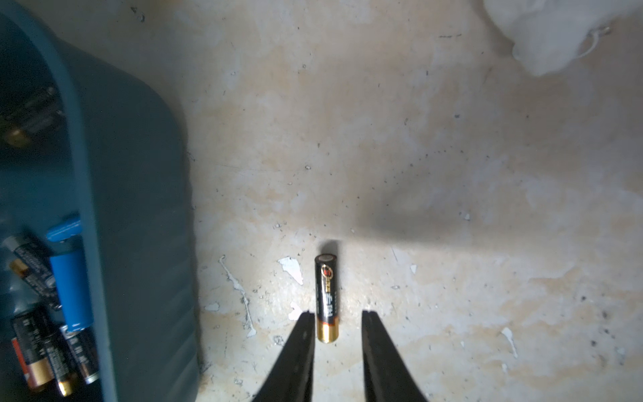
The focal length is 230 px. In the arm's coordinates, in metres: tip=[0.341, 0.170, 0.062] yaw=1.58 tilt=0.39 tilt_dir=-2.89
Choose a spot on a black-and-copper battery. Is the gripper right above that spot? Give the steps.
Black-and-copper battery: at (327, 260)
Where the gripper would land: (342, 275)
Offset right in the picture ≈ -0.009 m
Offset up in the picture ≈ 0.013 m
Picture right, in the arm's axes = (cos(yaw), sin(yaw)) = (cos(1.58), sin(1.58)) = (-0.009, 1.000)
Picture up, in the arm's axes = (-sin(yaw), cos(yaw)) = (-1.000, -0.009)
Move = offset right × picture right + offset up × picture up = -0.009 × (-0.009, 1.000) + 0.013 × (-1.000, -0.009) = (-0.013, -0.009) m
Goal = tip + move = (0.341, 0.170) + (-0.013, -0.009) = (0.328, 0.161) m
Distance to move = √((-0.013)² + (-0.009)²) = 0.016 m
Lined up (within 0.02 m)? 0.016 < 0.02, so yes
